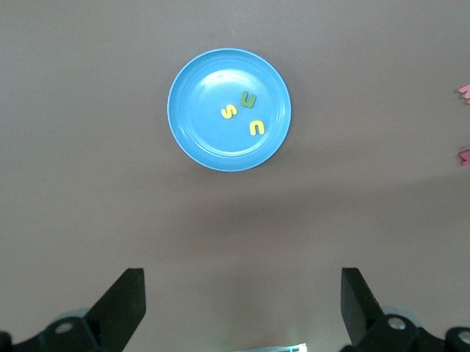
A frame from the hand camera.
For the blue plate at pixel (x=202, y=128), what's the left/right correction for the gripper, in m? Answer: Close to 0.094 m to the left.
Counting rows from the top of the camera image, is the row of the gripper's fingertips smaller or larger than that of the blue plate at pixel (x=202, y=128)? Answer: The row number is larger for the gripper's fingertips.
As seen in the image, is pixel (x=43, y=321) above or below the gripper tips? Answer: Pixel (x=43, y=321) appears below the gripper tips in the image.
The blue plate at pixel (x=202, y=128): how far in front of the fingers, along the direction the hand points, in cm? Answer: 39.5 cm from the fingertips.
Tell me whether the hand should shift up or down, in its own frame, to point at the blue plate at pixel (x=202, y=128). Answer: It's up in the gripper's frame.
